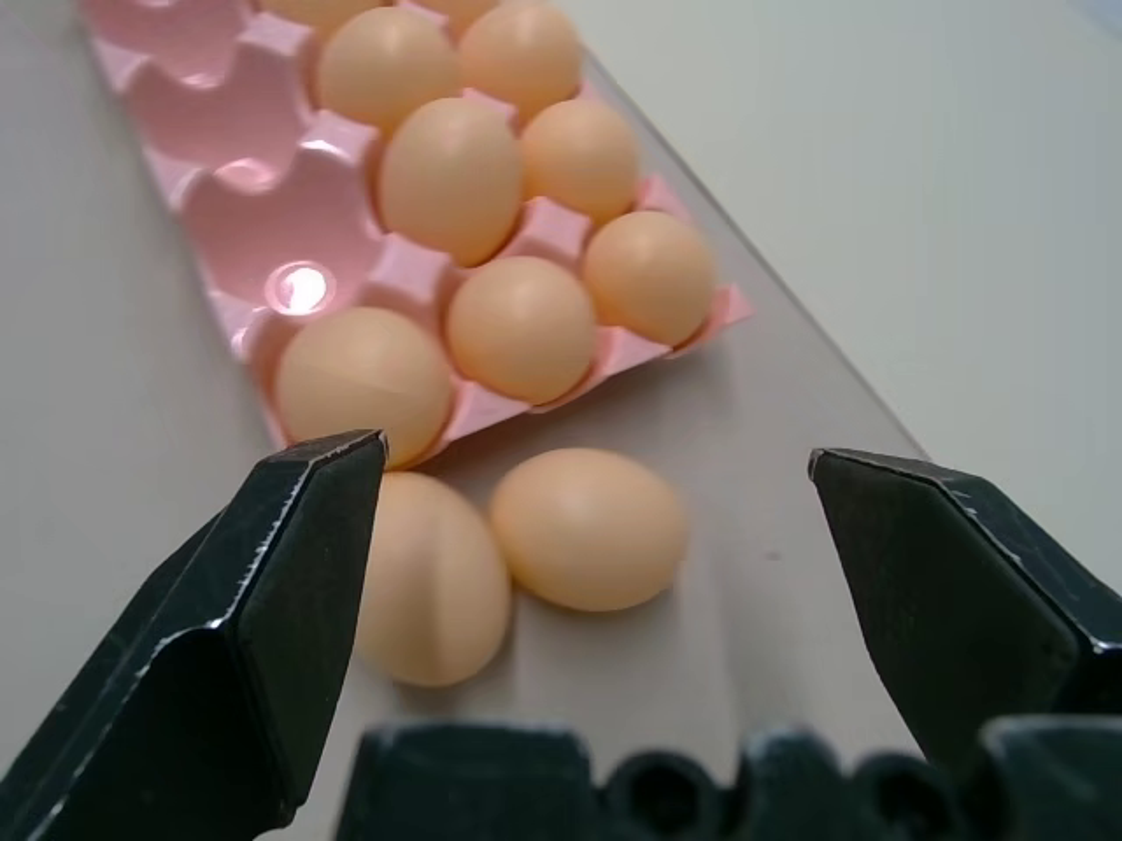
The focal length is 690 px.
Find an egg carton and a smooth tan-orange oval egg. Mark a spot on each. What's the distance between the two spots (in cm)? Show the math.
Egg carton: at (290, 183), depth ≈ 18.4 cm
Smooth tan-orange oval egg: at (433, 614), depth ≈ 13.9 cm
Difference across the image ≈ 11.2 cm
Depth difference = 18.4 − 13.9 = 4.5 cm
Distance = √(difference across the image² + depth difference²) = √(11.2² + 4.5²) = 12.1 cm
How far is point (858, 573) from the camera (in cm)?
9.0
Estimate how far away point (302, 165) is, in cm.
18.4
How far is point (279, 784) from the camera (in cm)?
6.4
